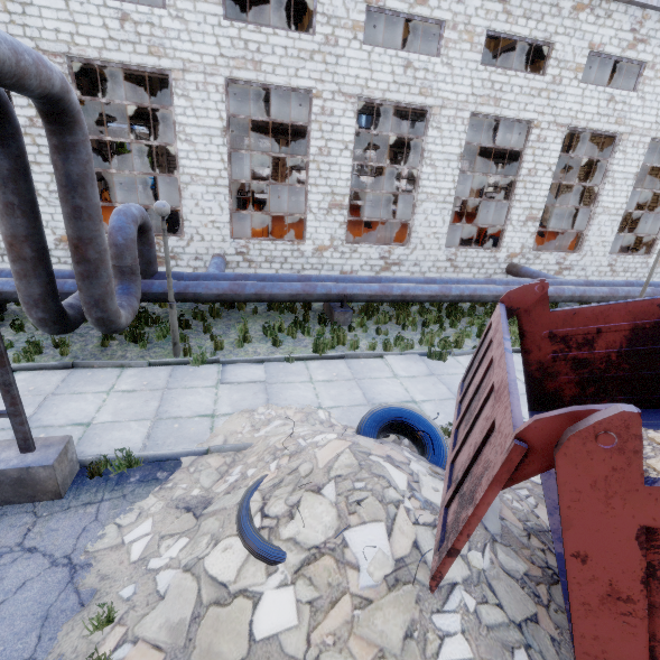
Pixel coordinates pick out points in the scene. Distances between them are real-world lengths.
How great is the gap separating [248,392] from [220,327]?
365 centimetres

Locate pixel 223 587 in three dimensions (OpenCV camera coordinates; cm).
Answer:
(-103, 251, 346)

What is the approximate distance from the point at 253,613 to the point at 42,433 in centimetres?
476

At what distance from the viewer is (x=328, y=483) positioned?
395 centimetres

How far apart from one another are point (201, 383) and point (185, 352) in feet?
4.41

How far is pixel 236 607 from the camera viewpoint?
3.35 m

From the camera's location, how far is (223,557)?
3.62m

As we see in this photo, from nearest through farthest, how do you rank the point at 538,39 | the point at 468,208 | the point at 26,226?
1. the point at 26,226
2. the point at 538,39
3. the point at 468,208

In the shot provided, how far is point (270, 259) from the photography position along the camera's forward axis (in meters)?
14.2

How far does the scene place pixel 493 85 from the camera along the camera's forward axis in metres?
13.6

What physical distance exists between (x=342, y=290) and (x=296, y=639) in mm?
8461

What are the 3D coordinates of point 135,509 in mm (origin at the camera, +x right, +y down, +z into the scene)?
(-2482, 2287, 4545)

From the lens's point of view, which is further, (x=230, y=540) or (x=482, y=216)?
(x=482, y=216)

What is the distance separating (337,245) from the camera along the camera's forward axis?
1459cm

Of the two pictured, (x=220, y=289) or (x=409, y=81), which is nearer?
(x=220, y=289)

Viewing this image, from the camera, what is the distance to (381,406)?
5.69m

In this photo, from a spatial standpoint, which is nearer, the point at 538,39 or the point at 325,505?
the point at 325,505

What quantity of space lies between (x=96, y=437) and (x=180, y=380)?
2019mm

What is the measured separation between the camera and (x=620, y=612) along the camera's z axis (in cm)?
199

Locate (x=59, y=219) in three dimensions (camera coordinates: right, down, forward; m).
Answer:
(-9.12, -3.73, 12.15)

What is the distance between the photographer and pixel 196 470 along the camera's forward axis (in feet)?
17.1

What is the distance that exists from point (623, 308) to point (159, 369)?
8.13 metres

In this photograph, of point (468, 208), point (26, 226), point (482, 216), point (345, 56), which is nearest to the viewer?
point (26, 226)
